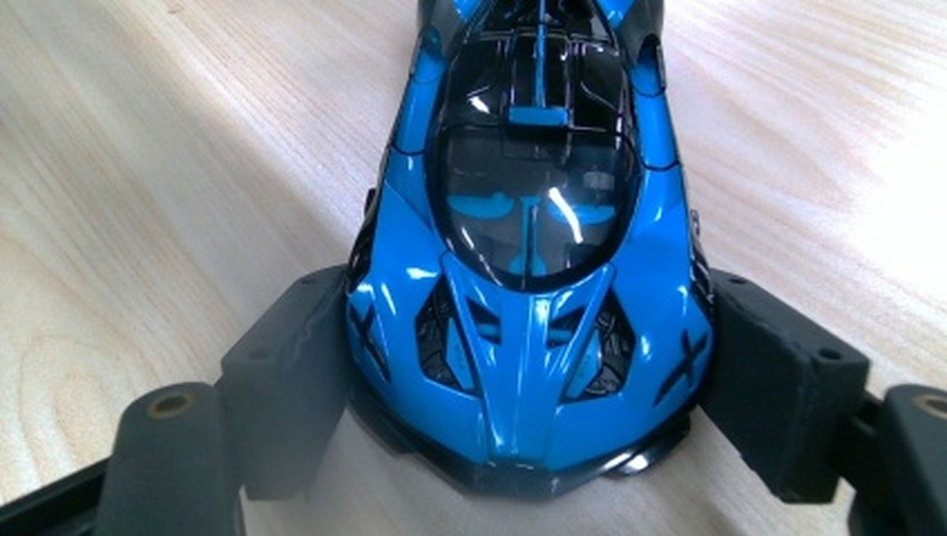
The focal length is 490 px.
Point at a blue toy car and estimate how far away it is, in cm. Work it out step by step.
Position in the image: (530, 295)
Endpoints: (356, 247), (697, 247)
Apparent span = 697 - 356 = 341 px
Actual span: about 6.1 cm
Depth = focal length * actual span / apparent span = 490 * 6.1 / 341 = 8.8 cm
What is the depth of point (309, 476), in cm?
7.1
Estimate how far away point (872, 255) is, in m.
0.118
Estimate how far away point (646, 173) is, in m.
0.100
